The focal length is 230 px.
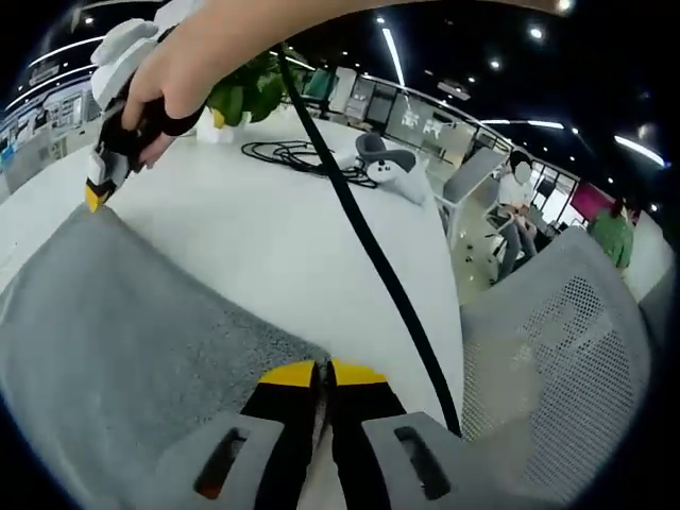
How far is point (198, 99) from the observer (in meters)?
0.095

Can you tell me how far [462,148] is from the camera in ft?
14.300

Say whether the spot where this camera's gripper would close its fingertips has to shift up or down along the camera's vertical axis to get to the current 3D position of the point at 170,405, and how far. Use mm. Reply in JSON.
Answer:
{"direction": "down", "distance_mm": 33}

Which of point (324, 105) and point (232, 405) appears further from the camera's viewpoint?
point (324, 105)

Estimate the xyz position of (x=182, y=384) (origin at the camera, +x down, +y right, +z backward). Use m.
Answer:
(0.074, -0.089, -0.097)

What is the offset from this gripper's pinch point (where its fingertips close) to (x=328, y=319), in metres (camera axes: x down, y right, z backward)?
(-0.005, 0.000, -0.045)

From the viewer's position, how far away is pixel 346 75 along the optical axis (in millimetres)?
4075

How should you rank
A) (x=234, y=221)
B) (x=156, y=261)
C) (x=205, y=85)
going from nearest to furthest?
(x=205, y=85)
(x=156, y=261)
(x=234, y=221)

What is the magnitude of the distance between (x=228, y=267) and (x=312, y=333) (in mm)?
92

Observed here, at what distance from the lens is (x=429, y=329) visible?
0.186 metres

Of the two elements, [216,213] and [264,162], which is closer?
[216,213]

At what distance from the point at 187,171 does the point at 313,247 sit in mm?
272

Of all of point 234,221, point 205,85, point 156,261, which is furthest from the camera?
point 234,221

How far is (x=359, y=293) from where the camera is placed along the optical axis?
0.651 feet

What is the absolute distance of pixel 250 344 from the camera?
0.134m

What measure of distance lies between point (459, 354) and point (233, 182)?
1.184 ft

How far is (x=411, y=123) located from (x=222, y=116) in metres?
5.522

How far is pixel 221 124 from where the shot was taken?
0.408 m

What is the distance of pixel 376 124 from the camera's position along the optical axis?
4.725m

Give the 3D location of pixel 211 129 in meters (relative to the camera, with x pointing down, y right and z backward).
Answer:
(-0.321, -0.297, -0.431)

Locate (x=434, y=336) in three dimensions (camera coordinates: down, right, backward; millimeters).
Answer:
(69, 92, -181)

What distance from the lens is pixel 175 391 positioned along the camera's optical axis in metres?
0.091

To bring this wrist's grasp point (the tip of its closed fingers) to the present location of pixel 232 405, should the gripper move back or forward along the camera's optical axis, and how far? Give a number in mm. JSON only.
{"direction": "back", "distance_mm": 25}

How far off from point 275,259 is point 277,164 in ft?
0.927

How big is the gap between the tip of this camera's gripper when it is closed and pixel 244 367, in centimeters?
5.4

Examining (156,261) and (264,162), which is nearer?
(156,261)

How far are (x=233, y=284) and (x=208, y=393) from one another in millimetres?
91
